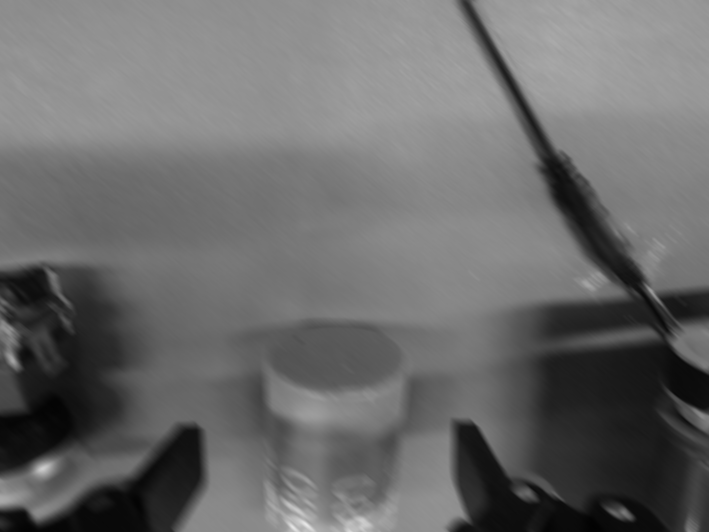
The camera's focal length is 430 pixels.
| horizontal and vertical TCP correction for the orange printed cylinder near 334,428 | 0.4 centimetres right; 2.1 centimetres up. |
